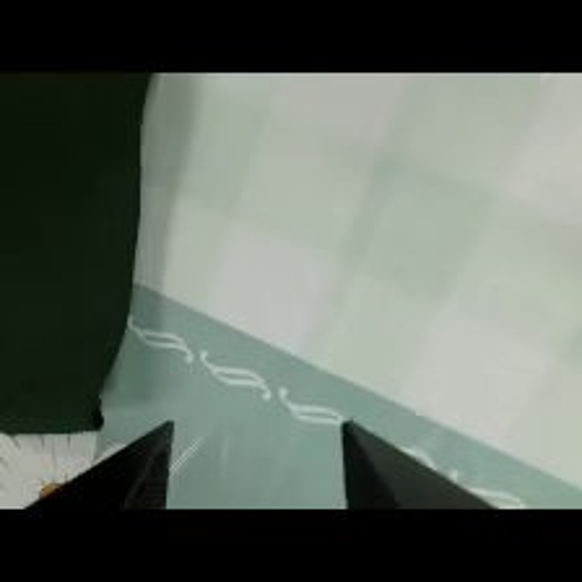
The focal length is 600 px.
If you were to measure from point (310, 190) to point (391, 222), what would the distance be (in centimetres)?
2.9

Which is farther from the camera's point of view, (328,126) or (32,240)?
(32,240)

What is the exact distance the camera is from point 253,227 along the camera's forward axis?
214 millimetres

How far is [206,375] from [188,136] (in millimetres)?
93

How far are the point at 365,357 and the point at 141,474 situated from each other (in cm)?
9.6

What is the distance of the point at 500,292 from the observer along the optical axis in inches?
7.54

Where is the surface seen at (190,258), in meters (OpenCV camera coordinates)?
(-0.023, -0.026, 0.227)

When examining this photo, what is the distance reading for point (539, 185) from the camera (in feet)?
0.585

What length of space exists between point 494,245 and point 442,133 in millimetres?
38

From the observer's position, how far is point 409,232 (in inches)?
7.70

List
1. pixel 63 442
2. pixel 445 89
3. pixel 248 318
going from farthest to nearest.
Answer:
pixel 63 442 > pixel 248 318 > pixel 445 89

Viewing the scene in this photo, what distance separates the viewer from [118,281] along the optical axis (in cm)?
23.9

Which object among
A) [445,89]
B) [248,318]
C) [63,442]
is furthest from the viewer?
[63,442]

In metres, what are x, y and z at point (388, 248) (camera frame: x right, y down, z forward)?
(0.046, -0.026, 0.200)

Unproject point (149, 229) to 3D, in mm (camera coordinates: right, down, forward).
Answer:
(-40, -37, 230)

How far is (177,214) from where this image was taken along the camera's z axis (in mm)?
223

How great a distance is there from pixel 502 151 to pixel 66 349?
0.608 ft

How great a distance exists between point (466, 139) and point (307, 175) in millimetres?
51

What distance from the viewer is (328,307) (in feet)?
0.702

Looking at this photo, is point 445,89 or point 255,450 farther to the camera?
point 255,450

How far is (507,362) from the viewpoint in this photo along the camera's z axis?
0.198m

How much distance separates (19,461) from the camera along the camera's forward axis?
0.299 metres

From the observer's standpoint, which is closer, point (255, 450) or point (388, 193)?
point (388, 193)
